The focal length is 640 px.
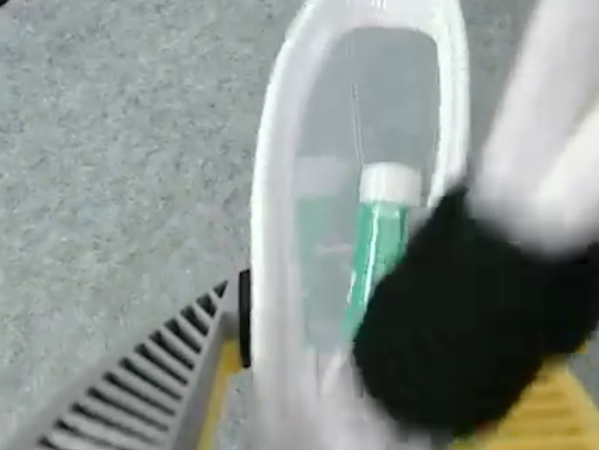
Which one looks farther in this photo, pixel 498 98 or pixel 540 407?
pixel 498 98

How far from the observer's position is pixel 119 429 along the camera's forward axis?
90 mm

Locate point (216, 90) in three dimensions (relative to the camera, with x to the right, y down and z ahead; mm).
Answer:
(-52, -84, 395)

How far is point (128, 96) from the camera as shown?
400 mm

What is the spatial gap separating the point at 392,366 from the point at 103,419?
42mm

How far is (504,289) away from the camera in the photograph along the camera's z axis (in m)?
0.083

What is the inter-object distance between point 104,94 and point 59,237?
0.100 metres

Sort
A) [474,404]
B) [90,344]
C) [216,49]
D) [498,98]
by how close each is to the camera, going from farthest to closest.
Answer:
[216,49] → [498,98] → [90,344] → [474,404]

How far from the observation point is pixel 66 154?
387 mm

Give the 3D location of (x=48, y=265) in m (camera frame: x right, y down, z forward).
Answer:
(-0.141, 0.023, 0.358)

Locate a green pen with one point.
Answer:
(378, 253)

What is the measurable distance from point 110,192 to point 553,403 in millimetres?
314

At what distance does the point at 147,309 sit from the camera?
0.341 meters

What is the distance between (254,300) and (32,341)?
262mm

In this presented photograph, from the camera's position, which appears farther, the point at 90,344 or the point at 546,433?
the point at 90,344

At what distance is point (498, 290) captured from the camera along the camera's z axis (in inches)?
3.30

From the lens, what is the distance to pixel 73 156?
38.6cm

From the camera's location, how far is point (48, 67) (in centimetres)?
41.7
